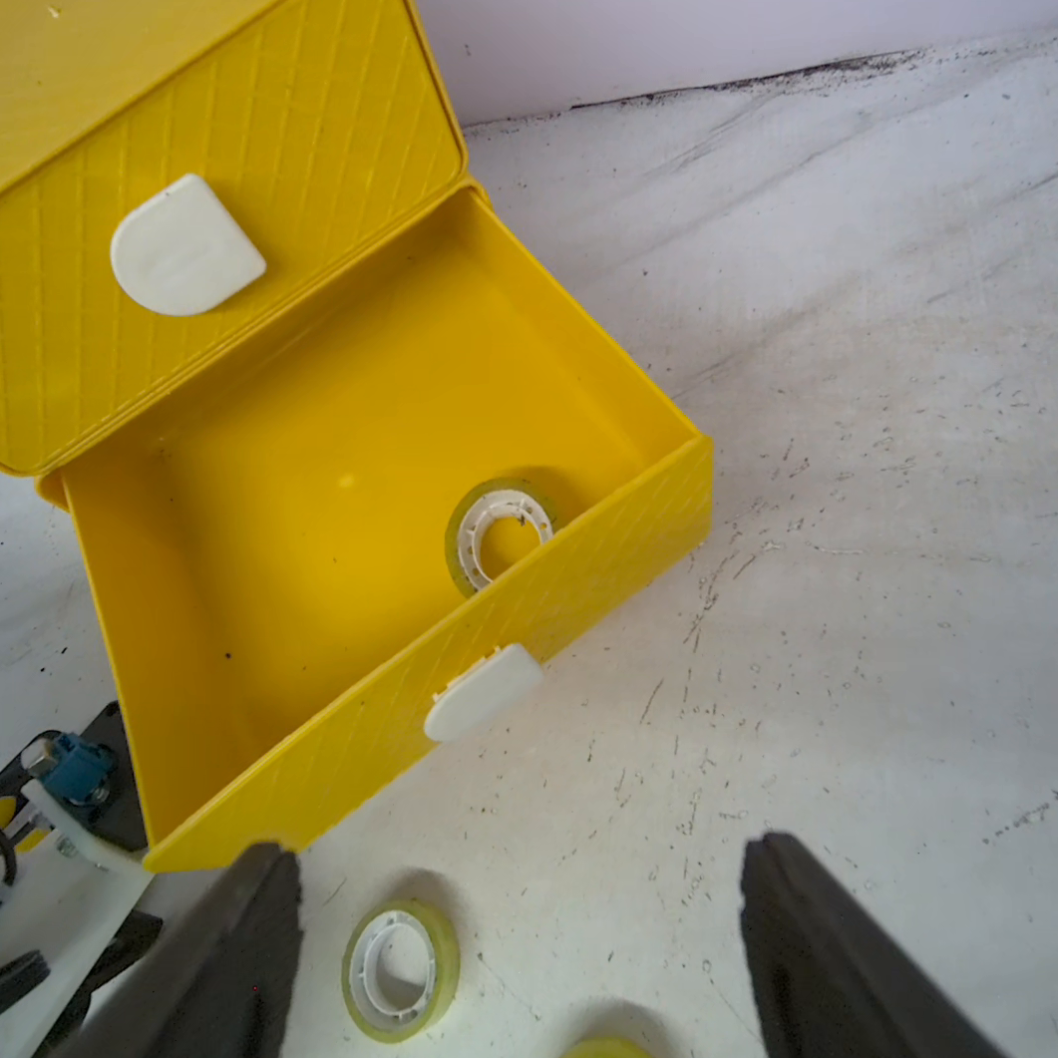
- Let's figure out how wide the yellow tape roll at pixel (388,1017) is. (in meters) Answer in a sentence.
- I'd put it at 0.046 meters.
